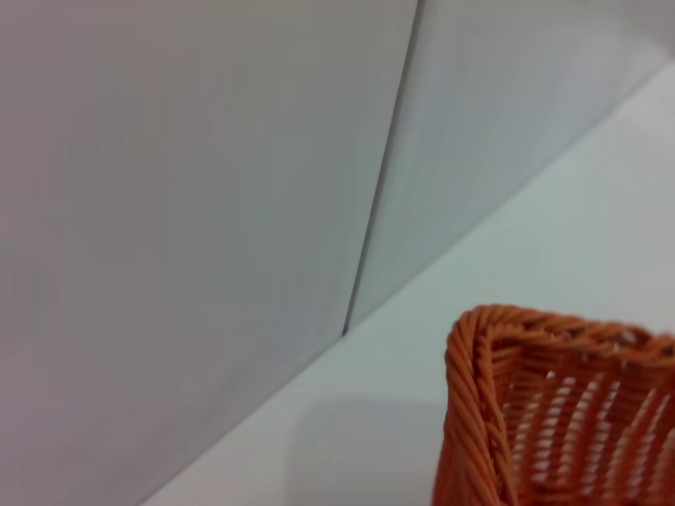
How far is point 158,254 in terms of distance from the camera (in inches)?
8.07

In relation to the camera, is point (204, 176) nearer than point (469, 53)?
Yes

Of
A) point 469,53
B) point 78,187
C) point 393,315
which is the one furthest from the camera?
point 393,315

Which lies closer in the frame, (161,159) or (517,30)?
(161,159)

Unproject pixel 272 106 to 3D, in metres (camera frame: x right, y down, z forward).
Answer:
(-0.018, -0.048, 0.206)

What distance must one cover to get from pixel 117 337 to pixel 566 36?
0.323 meters

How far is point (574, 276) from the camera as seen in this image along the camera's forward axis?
0.475m

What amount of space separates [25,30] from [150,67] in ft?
0.110

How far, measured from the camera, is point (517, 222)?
1.672ft

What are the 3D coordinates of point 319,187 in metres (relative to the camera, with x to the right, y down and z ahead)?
(-0.005, -0.028, 0.261)

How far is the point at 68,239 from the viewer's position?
0.171m

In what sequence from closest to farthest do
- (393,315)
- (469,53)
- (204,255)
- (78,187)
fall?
1. (78,187)
2. (204,255)
3. (469,53)
4. (393,315)

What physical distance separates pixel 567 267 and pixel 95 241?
0.387 metres

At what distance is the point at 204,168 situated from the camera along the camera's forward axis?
0.197 m

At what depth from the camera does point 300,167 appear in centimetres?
24.0

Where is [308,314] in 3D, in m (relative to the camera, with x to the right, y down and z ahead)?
(-0.011, 0.030, 0.329)

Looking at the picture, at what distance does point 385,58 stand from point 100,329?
0.461 ft

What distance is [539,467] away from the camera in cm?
34.9

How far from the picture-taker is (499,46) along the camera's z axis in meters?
0.322

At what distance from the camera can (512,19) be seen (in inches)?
12.33

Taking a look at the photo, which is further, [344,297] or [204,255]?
[344,297]

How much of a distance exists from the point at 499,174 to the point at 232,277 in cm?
26.7

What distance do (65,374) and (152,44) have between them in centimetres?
10.9
